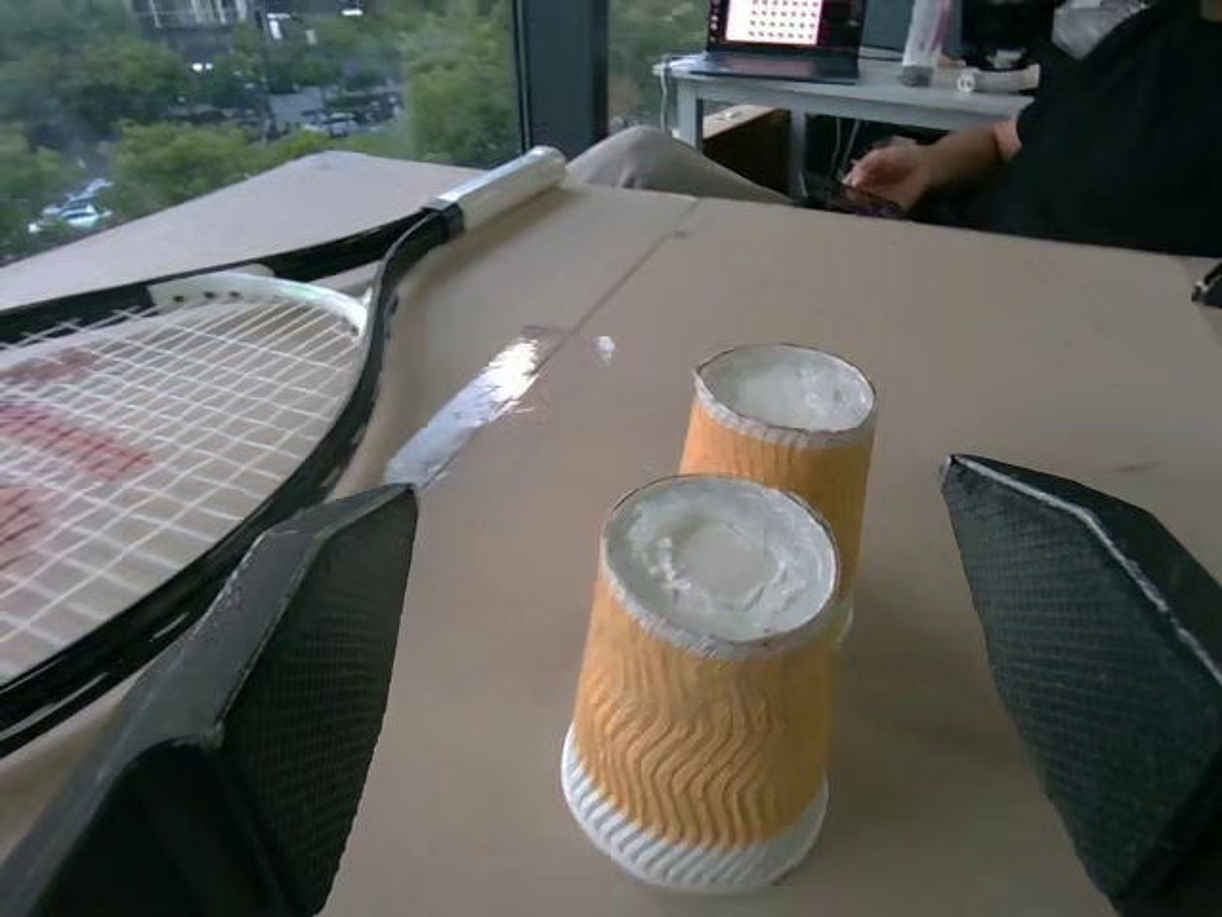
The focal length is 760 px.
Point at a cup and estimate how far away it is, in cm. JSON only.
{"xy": [694, 765], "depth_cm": 15.8}
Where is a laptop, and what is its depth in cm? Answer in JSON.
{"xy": [760, 39], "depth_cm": 139.7}
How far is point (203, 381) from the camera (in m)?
0.349
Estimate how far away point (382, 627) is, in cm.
8.7
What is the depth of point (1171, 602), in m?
0.063
